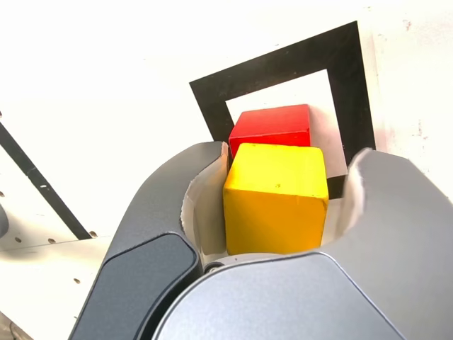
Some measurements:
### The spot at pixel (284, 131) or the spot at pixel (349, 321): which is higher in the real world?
spot at pixel (349, 321)

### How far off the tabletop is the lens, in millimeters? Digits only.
166

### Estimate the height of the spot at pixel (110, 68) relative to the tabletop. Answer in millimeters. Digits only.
0

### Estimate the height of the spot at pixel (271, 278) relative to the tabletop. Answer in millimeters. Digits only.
128

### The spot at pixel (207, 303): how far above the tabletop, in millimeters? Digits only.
136

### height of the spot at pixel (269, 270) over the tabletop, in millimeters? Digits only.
126

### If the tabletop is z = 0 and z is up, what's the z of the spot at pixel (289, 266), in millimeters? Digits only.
125

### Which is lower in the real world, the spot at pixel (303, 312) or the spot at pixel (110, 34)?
spot at pixel (110, 34)

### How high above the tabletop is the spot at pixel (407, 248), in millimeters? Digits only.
115

